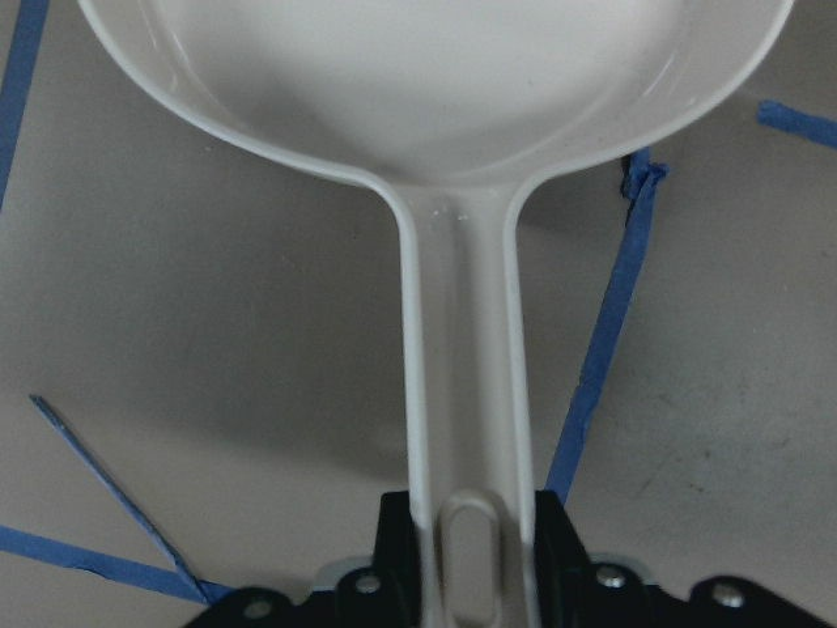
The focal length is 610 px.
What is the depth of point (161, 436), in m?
0.235
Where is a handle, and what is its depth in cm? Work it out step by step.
Position in the image: (472, 489)
Edges: (407, 410), (527, 406)
Apparent size = √((527 − 407)² + (410 − 406)²) = 120 px
Actual size ≈ 2.9 cm
Distance from the camera = focal length × actual size / apparent size = 610 × 2.9 / 120 = 14.7 cm
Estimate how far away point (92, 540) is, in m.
0.237
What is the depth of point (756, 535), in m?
0.243
